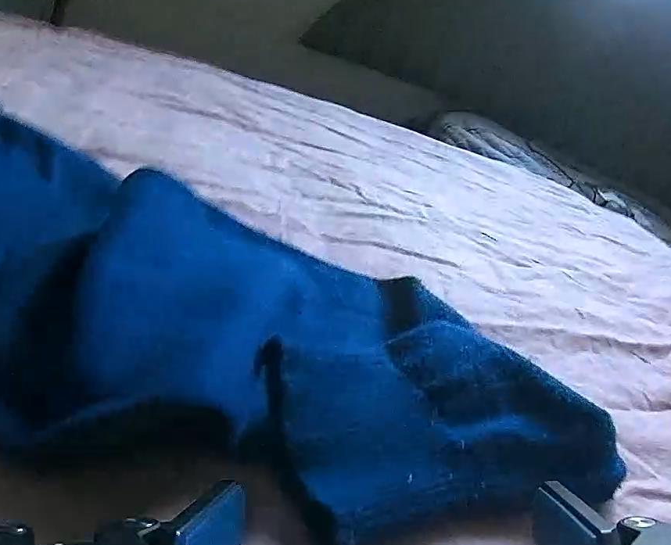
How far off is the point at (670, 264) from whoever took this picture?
Maybe 557 millimetres.
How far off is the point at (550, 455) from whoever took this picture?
Maybe 188 millimetres.
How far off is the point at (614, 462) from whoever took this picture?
Maybe 199 millimetres.
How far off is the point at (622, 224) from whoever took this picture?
Maybe 663 millimetres.
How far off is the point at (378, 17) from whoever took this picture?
Maybe 1352 millimetres.
